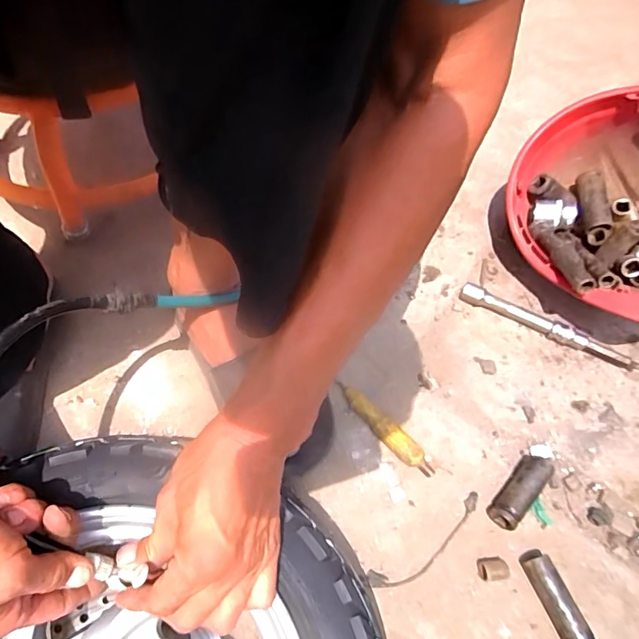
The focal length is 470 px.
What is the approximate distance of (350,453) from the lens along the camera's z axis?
48.0 cm

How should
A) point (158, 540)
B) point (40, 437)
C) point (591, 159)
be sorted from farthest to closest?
point (591, 159) → point (40, 437) → point (158, 540)

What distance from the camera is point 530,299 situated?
639mm

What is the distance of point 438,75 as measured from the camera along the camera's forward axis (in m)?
0.27

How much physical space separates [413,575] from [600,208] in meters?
0.50

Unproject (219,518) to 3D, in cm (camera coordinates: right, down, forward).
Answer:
(-6.1, 12.0, 27.0)

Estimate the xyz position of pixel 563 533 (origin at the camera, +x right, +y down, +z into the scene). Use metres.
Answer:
(0.230, 0.208, 0.471)

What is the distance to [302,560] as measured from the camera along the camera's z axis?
1.096 feet

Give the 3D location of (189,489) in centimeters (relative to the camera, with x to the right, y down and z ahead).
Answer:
(-8.2, 10.7, 27.9)

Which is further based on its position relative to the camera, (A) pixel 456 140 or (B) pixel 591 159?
(B) pixel 591 159

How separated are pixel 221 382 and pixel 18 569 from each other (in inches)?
9.41

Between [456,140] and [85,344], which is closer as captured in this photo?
[456,140]

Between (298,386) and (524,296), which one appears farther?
(524,296)

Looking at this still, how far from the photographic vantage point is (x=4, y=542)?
0.23 m

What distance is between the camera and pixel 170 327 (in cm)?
52.3

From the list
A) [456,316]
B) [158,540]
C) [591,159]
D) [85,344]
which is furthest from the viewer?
[591,159]

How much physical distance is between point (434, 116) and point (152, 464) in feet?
0.98

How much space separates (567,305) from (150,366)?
1.706ft

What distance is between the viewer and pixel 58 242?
0.57 meters

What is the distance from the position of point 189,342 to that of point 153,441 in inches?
6.34

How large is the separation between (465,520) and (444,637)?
10.5 centimetres

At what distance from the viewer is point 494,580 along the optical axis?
1.399 ft

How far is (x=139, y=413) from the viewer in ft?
1.51
